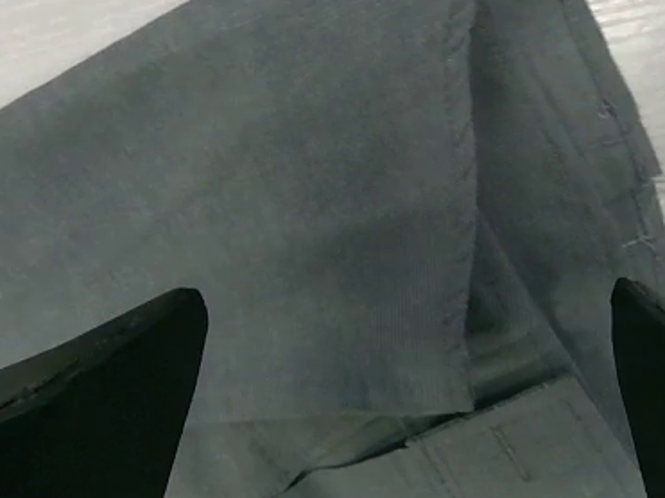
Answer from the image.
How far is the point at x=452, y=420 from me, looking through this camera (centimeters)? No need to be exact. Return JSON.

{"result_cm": 20}

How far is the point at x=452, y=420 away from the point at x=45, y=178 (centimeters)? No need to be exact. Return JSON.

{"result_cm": 13}

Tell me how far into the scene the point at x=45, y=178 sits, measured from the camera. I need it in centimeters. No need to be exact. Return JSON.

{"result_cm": 21}

